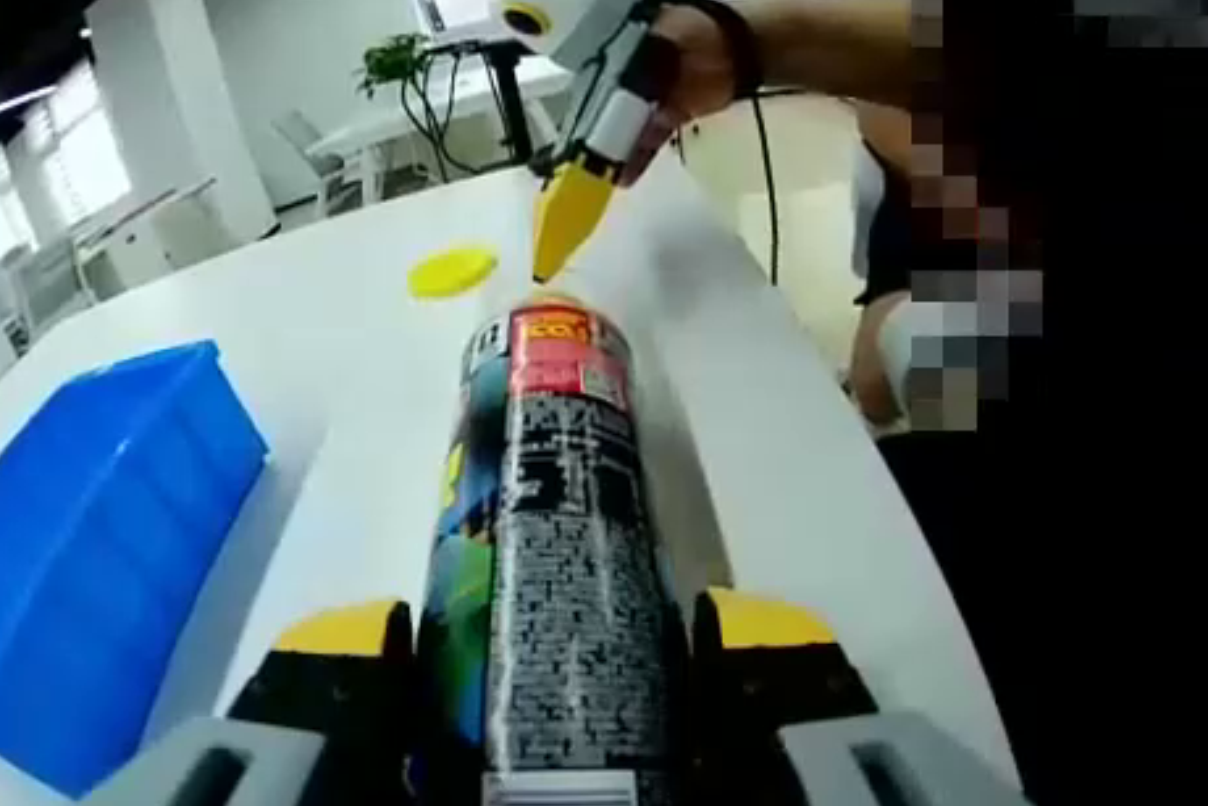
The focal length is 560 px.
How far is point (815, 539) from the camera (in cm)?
16.7
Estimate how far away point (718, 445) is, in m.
0.217
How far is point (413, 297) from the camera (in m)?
0.407
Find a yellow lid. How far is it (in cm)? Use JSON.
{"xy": [460, 269], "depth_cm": 42.0}
